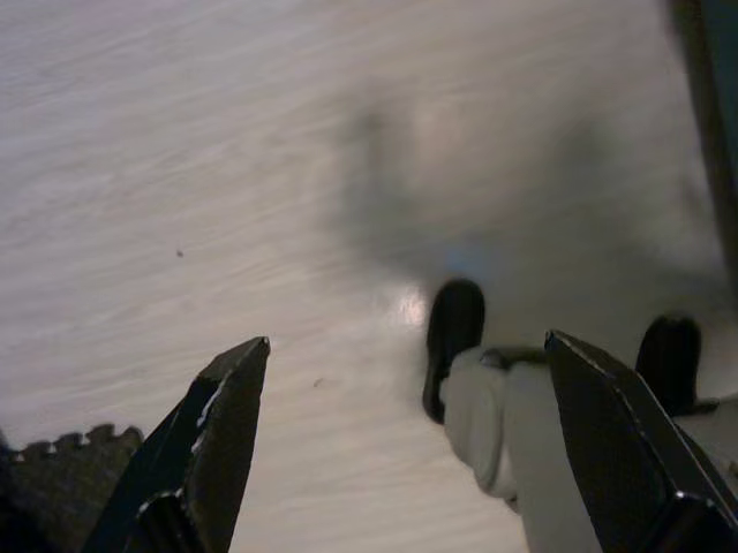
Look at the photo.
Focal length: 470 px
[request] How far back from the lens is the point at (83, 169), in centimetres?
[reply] Maybe 62.4 centimetres.
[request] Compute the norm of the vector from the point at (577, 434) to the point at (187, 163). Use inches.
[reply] About 24.1 inches.
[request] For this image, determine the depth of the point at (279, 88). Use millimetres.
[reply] The point at (279, 88) sits about 586 millimetres away.
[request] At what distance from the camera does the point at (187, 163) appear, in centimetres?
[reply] It's roughly 60.7 centimetres from the lens.
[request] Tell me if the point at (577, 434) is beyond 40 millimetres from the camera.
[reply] Yes
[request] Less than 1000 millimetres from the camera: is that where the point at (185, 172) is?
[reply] Yes
